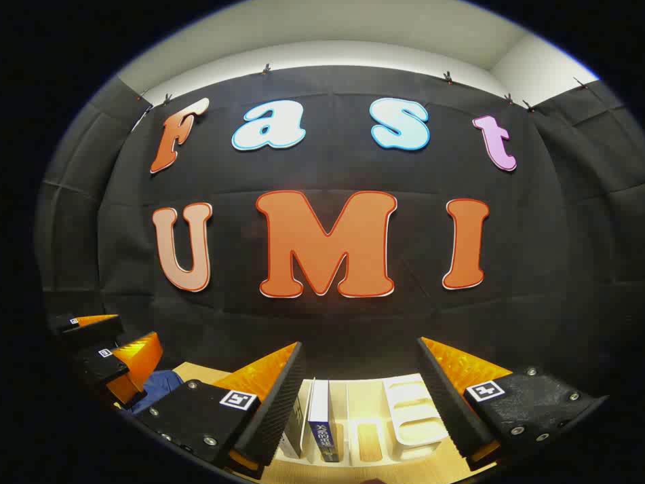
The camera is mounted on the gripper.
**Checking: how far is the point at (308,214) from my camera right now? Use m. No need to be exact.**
0.54 meters

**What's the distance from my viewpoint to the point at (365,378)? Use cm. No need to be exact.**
58 centimeters

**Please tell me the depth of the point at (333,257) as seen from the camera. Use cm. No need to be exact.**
53 centimeters

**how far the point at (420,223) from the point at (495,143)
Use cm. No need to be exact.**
50 centimeters

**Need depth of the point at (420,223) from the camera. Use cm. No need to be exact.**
53 centimeters

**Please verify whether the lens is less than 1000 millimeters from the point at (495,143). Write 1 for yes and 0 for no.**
1

